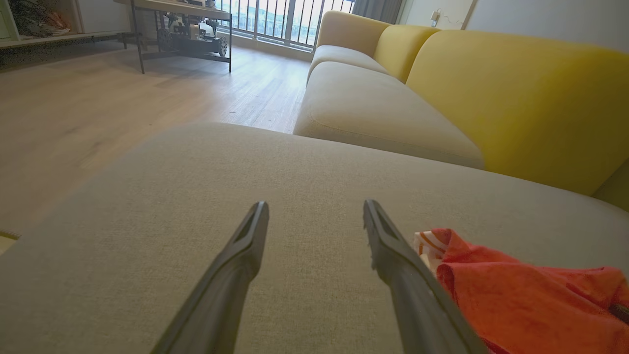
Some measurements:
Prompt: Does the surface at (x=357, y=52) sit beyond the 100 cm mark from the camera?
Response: yes

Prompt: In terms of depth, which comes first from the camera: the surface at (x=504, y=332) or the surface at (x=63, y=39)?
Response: the surface at (x=504, y=332)

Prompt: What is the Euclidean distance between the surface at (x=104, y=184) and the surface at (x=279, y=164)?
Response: 20.9 cm

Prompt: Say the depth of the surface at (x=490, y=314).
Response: 18.0 cm

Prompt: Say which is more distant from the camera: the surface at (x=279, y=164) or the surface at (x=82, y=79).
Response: the surface at (x=82, y=79)

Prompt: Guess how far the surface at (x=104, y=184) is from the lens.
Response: 27.0 cm

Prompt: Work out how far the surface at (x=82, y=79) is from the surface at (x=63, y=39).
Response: 56.2 cm

